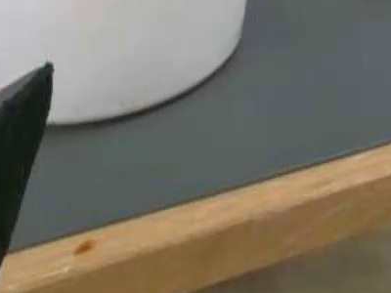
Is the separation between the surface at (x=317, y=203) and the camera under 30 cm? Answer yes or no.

Yes

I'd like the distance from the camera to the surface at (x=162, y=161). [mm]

~223 mm

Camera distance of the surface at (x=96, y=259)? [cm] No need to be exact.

~18 cm

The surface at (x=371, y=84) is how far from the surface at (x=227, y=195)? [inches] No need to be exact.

~4 in

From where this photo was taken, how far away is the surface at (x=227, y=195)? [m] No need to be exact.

~0.20 m

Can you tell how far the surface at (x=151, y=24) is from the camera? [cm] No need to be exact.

~23 cm

